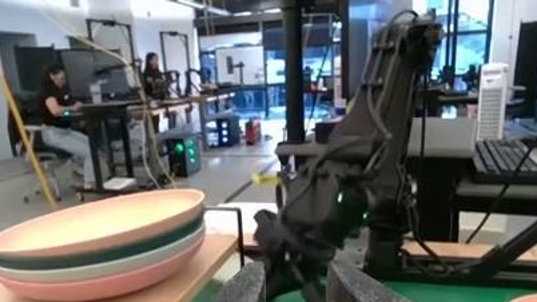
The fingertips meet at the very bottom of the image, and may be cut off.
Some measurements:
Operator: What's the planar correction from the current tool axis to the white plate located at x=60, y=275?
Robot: It's 161 millimetres left and 102 millimetres down.
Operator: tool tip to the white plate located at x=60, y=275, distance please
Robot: 272 millimetres, roughly.
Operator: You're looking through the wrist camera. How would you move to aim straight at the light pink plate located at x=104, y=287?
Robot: About 130 millimetres left and 114 millimetres down.
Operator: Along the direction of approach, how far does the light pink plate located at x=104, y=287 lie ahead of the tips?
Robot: The light pink plate located at x=104, y=287: 197 millimetres.
